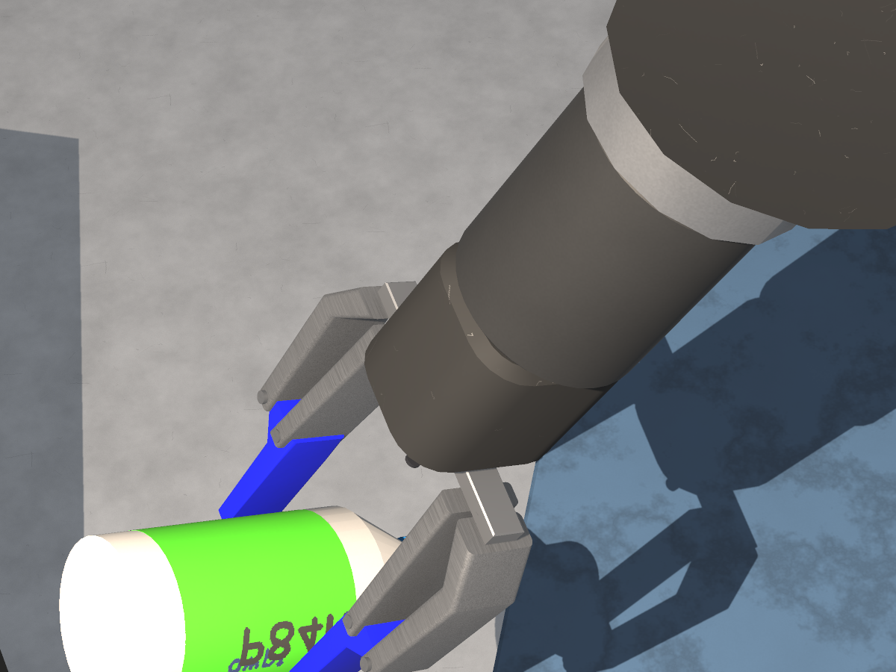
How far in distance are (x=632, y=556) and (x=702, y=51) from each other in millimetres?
575

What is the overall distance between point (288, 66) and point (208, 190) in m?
0.22

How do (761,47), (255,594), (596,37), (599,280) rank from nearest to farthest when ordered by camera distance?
(761,47)
(599,280)
(255,594)
(596,37)

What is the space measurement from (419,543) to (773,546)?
430mm

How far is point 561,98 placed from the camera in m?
2.52

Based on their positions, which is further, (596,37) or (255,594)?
(596,37)

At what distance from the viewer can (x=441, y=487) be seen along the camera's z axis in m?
2.17

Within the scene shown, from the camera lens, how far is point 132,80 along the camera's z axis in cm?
255.5

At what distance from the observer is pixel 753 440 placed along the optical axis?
3.482 feet

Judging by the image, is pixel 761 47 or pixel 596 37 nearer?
pixel 761 47

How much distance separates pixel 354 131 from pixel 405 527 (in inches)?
22.24

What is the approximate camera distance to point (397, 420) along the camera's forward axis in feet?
1.98

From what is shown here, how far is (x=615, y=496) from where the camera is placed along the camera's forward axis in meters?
1.04

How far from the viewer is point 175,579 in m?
0.67

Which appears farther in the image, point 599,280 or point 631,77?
point 599,280

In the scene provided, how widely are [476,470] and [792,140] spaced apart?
7.06 inches

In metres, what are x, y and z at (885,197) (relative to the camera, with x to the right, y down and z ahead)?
(0.100, -0.032, 0.479)

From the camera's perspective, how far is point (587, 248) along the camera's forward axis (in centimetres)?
53.7

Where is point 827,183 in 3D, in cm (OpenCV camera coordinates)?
(8.7, -3.5, 48.4)

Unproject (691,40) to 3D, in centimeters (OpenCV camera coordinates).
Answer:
(5.4, -6.6, 47.0)

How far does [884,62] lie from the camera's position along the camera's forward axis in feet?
1.47

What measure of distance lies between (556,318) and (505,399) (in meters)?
0.04

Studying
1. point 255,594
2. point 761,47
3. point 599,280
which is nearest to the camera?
point 761,47
